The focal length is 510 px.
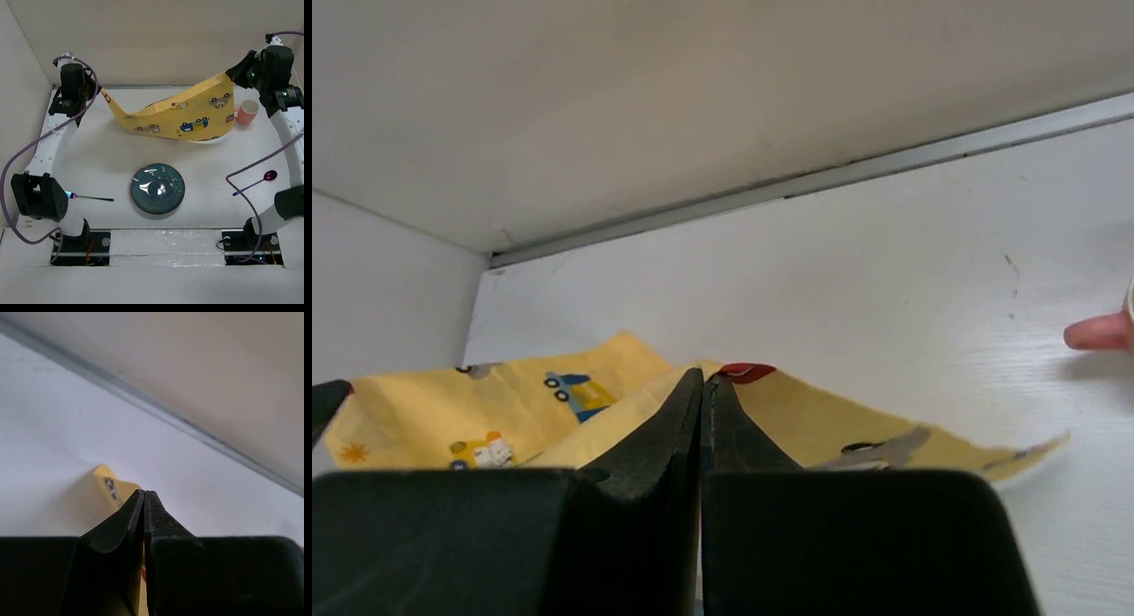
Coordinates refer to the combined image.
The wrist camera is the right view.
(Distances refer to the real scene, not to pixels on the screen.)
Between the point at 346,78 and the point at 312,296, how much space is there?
1.149 ft

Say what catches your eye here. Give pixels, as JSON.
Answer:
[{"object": "cloth", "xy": [441, 418]}]

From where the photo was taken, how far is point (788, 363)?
21.52 inches

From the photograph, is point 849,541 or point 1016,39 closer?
point 849,541

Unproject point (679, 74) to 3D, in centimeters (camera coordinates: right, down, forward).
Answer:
(-4.5, -23.0, 49.0)

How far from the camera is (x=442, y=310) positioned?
86.4 cm

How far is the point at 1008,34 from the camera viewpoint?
1.382ft

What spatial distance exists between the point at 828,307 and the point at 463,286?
2.230 feet

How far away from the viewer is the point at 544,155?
0.629 metres

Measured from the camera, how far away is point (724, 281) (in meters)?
0.627

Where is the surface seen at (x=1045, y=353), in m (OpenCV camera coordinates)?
(0.272, 0.035, 0.426)

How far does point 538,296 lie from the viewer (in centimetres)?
81.5

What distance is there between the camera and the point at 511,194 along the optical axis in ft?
2.369

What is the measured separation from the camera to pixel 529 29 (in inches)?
17.68

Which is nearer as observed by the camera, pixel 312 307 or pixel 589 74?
pixel 589 74

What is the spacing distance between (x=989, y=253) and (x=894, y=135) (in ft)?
0.554

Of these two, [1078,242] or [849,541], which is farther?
[1078,242]

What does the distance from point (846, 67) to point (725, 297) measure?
0.281 m
